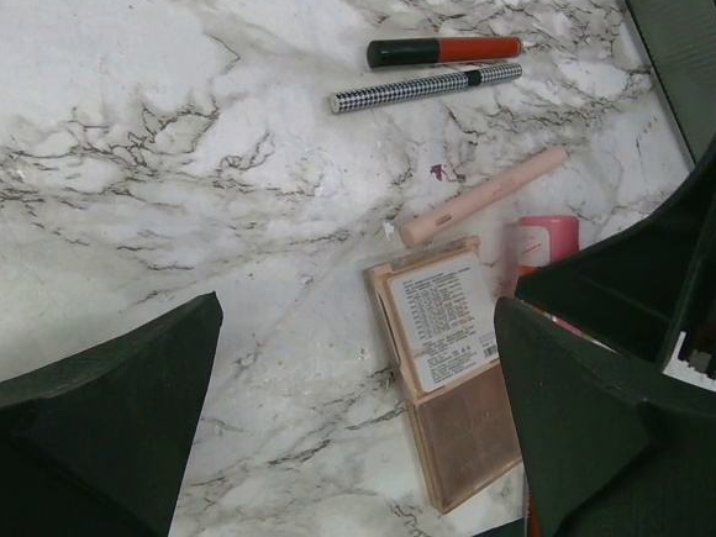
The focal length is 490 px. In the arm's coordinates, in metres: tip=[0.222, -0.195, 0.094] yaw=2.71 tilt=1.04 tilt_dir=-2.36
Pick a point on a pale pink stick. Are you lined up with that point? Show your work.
Pale pink stick: at (493, 190)
Where the gripper would land if lowered straight down: (269, 298)
Error right in the image ≈ 0.131 m
Error up in the image ≈ 0.060 m
Image right, in the arm's axes = (cos(yaw), sin(yaw)) = (cos(2.71), sin(2.71)) = (-0.908, 0.418)
Image up, in the arm's axes = (-sin(yaw), cos(yaw)) = (-0.418, -0.908)
Move = error right × image right + error up × image up = 0.131 × (-0.908, 0.418) + 0.060 × (-0.418, -0.908) = (-0.144, 0.000) m
Goal = tip + move = (0.222, -0.195) + (-0.144, 0.000) = (0.078, -0.195) m
Length of the move = √((-0.144)² + 0.000²) = 0.144 m
Lined up (within 0.02 m)? 0.144 ≥ 0.02, so no
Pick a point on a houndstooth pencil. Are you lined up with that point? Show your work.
Houndstooth pencil: at (411, 89)
Where the gripper would land if lowered straight down: (269, 298)
Error right in the image ≈ 0.070 m
Error up in the image ≈ 0.107 m
Image right, in the arm's axes = (cos(yaw), sin(yaw)) = (cos(2.71), sin(2.71)) = (-0.908, 0.418)
Image up, in the arm's axes = (-sin(yaw), cos(yaw)) = (-0.418, -0.908)
Move = error right × image right + error up × image up = 0.070 × (-0.908, 0.418) + 0.107 × (-0.418, -0.908) = (-0.108, -0.068) m
Goal = tip + move = (0.222, -0.195) + (-0.108, -0.068) = (0.114, -0.263) m
Length of the move = √((-0.108)² + (-0.068)²) = 0.128 m
Lined up (within 0.02 m)? 0.128 ≥ 0.02, so no
